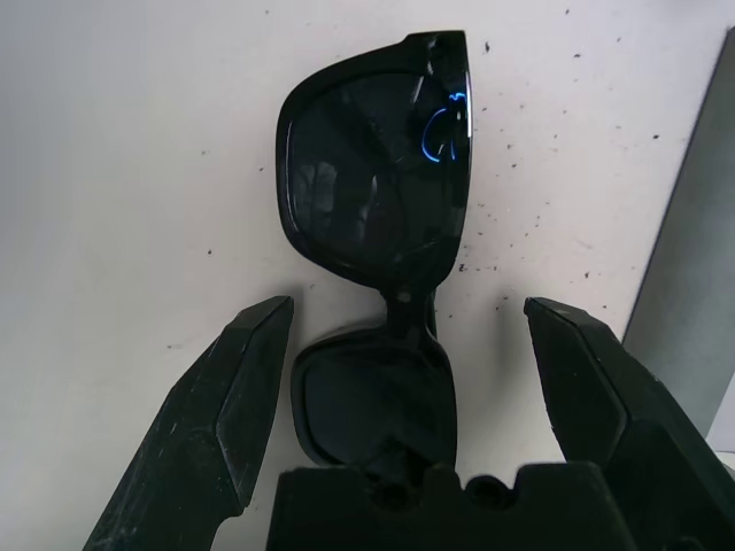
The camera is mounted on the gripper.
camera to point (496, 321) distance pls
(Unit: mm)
Around 157 mm.
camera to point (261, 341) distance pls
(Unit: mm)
Around 104 mm.
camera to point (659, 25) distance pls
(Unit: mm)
Around 134 mm.
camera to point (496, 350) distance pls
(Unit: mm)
Around 160 mm.
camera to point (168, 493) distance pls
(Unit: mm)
Around 69 mm.
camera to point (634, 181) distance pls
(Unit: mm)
Around 148 mm.
